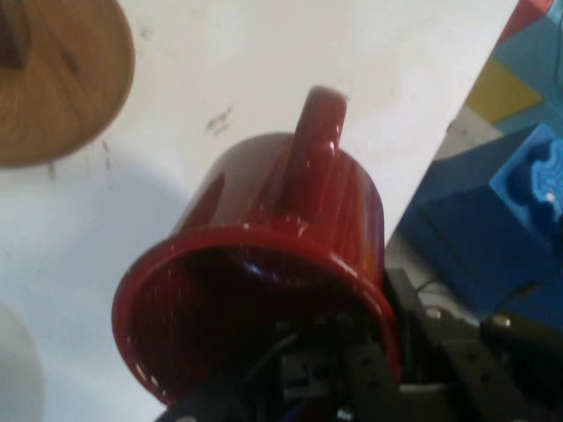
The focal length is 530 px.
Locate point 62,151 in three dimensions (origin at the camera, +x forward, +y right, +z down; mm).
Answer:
(333, -135, -37)

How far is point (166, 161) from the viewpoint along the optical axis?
1.194ft

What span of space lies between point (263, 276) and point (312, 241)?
96mm

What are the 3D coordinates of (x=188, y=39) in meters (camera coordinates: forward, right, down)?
(0.382, -0.066, -0.122)

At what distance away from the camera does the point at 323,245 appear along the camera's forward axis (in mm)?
138

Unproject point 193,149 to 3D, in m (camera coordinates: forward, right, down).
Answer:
(0.371, -0.061, -0.042)

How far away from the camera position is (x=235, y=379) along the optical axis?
0.119m

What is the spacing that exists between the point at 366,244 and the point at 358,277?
0.020 m

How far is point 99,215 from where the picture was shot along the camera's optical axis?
34.4 cm

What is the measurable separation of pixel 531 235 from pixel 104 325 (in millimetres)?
698

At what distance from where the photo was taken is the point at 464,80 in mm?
458

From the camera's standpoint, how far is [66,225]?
33.7cm

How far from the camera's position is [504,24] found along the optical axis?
484mm

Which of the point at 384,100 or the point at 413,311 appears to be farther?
the point at 384,100

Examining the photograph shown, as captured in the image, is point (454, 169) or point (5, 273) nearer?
point (5, 273)

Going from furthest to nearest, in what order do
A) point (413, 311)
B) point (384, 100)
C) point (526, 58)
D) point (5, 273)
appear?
point (526, 58), point (384, 100), point (5, 273), point (413, 311)

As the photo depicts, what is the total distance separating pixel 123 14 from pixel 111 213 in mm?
134

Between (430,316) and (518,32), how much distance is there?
0.785m

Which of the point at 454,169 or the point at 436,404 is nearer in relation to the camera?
the point at 436,404

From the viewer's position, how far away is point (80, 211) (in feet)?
1.118

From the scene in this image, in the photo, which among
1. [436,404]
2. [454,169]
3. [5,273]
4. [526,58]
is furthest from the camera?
[454,169]

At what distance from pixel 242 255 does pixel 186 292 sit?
35mm

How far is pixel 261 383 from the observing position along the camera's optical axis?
0.408 ft
